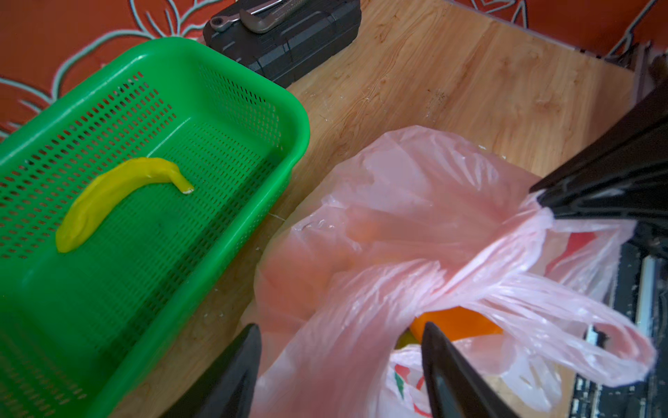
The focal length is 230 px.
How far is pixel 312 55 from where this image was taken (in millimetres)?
382

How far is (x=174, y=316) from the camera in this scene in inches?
7.45

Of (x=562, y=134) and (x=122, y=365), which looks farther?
(x=562, y=134)

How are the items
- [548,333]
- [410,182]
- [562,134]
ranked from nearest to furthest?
1. [548,333]
2. [410,182]
3. [562,134]

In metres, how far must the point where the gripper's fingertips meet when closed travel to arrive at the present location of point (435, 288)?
0.047

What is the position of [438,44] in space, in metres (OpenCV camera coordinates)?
(0.188, -0.277, 0.443)

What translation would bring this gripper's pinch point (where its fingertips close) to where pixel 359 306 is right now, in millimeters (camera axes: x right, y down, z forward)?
(10, -6, 12)

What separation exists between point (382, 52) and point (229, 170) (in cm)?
33.6

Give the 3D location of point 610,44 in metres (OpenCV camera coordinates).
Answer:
(0.543, -0.292, 0.466)

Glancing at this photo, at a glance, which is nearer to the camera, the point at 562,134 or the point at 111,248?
the point at 111,248

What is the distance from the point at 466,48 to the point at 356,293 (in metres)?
0.508

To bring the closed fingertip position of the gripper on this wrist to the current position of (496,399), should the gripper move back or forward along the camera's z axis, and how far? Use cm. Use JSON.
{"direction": "back", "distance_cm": 3.3}

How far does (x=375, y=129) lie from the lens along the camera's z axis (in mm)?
370

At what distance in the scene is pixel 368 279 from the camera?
4.38 inches

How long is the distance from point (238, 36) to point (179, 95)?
119mm

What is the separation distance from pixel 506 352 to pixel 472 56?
1.551 ft

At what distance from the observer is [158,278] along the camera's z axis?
28.2 cm

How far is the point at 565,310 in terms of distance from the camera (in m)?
0.120

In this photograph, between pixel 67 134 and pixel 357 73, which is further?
pixel 357 73

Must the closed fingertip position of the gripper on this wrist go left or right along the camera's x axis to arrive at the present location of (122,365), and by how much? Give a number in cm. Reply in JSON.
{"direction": "left", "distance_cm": 16.2}

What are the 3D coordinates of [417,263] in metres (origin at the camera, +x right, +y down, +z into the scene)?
(0.038, 0.028, 0.112)

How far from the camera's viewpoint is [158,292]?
27.6 centimetres

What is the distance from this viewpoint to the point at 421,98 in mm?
394

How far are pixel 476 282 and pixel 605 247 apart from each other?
0.260 ft

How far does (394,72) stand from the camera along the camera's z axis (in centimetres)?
41.5

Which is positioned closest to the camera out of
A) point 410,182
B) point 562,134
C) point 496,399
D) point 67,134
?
point 496,399

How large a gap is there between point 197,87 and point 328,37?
21.7 centimetres
